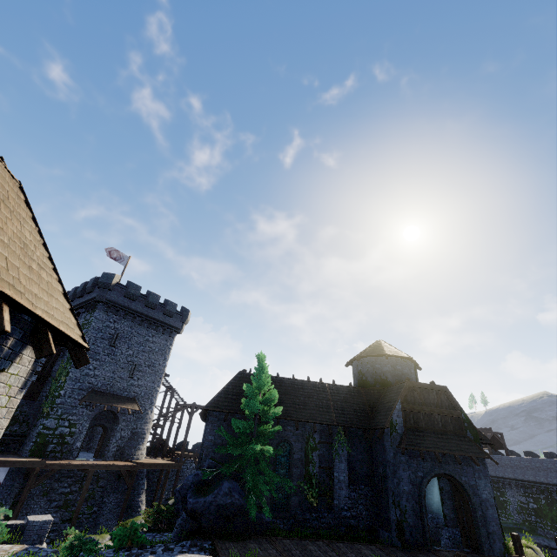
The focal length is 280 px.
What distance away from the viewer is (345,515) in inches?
700

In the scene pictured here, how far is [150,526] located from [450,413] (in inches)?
914

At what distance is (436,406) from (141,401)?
1125 inches

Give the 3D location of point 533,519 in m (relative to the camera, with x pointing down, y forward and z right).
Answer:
(30.08, 34.81, 31.82)

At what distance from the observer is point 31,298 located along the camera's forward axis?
207 inches

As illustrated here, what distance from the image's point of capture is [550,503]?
33.3m

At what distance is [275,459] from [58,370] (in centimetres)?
2260

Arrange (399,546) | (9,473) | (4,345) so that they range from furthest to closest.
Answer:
(9,473), (399,546), (4,345)

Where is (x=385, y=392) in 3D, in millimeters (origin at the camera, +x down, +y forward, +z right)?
(9111, 22172, 8488)

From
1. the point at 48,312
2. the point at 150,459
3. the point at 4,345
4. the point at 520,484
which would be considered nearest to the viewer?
the point at 4,345

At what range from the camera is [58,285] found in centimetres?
684

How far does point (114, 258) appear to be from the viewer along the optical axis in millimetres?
32719

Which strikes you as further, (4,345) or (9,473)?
(9,473)

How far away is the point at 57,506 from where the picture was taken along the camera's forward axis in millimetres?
22469

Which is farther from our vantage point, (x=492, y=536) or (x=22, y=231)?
(x=492, y=536)

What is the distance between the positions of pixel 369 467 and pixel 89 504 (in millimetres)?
24150

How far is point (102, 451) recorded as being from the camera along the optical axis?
2708cm

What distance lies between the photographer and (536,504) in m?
34.7

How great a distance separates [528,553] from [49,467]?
33212 mm

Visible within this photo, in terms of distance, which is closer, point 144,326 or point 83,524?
point 83,524

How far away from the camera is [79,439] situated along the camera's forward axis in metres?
25.1

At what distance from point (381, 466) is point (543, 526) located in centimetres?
3382

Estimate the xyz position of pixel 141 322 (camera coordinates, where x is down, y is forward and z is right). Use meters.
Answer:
(5.10, 32.34, -15.92)
